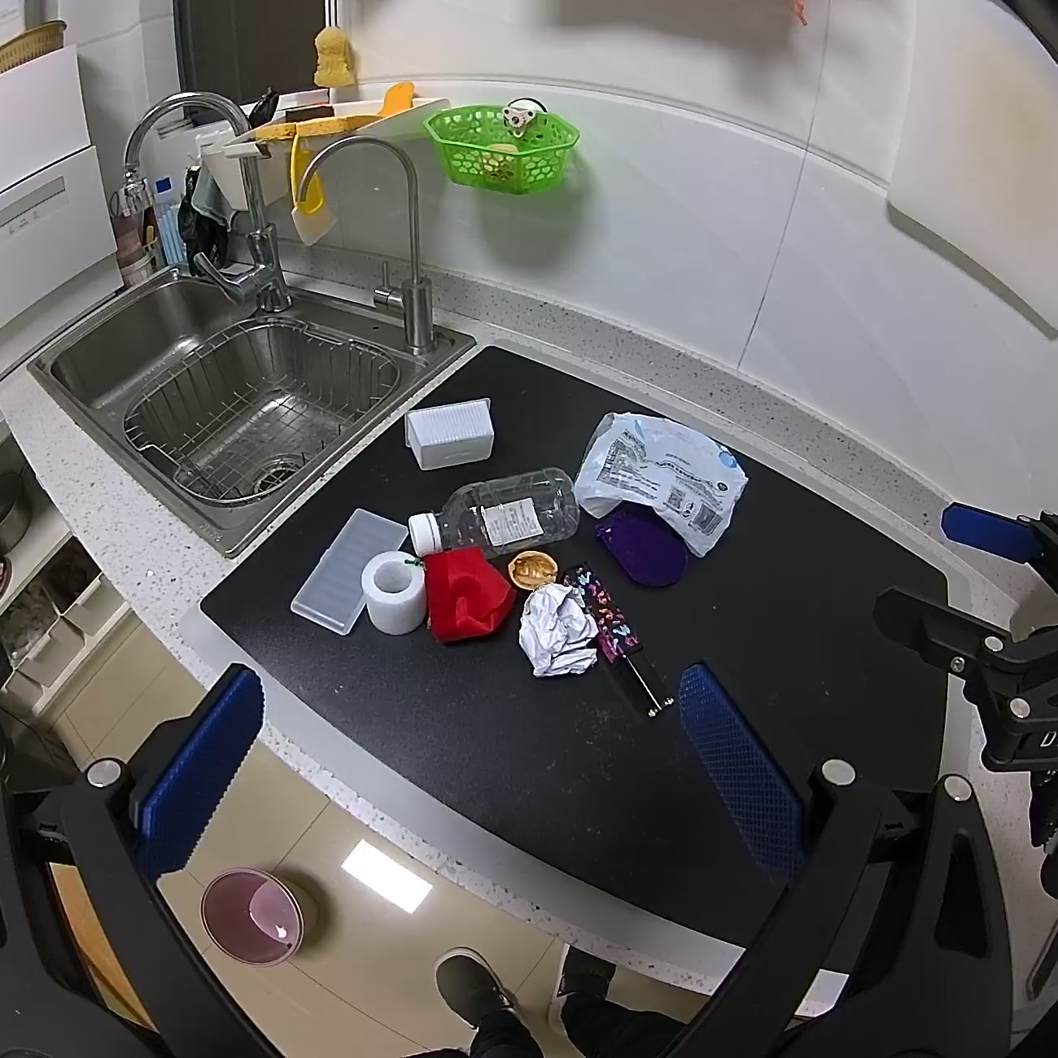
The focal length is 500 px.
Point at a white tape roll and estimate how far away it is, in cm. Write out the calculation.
Location: (393, 591)
Edge pixels: (390, 551), (396, 635)
Size in the image = √((396 - 390)² + (635 - 551)²) = 84 px
Actual size ≈ 6.0 cm
Depth = focal length · actual size / size in the image = 500 · 6.0 / 84 = 35.7 cm
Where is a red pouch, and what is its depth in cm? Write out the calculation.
Location: (465, 595)
Edge pixels: (461, 548), (477, 638)
Size in the image = √((477 - 461)² + (638 - 548)²) = 91 px
Actual size ≈ 6.2 cm
Depth = focal length · actual size / size in the image = 500 · 6.2 / 91 = 34.1 cm
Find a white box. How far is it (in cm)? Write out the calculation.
Location: (450, 434)
Edge pixels: (407, 442), (493, 428)
Size in the image = √((493 - 407)² + (442 - 428)²) = 87 px
Actual size ≈ 7.6 cm
Depth = focal length · actual size / size in the image = 500 · 7.6 / 87 = 43.7 cm
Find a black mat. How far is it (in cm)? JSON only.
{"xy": [509, 758], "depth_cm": 30.3}
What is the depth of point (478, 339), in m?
0.602
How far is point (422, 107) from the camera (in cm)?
39.1
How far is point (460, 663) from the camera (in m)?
0.344
